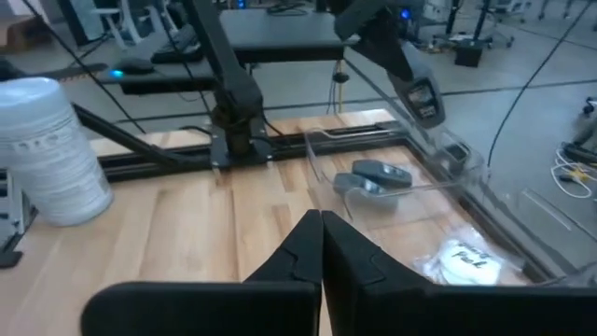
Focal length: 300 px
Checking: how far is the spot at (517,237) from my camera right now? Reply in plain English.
Roughly 0.44 m.
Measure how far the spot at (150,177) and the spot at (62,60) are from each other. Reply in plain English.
They're about 4.44 m apart.
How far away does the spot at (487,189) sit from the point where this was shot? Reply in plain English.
It's 0.46 m away.
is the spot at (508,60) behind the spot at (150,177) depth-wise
yes
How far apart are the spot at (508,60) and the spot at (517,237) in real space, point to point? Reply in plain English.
Roughly 4.56 m in a straight line.
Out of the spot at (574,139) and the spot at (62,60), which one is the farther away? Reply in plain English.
It would be the spot at (62,60).
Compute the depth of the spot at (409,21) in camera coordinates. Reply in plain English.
I'd estimate 4.64 m.
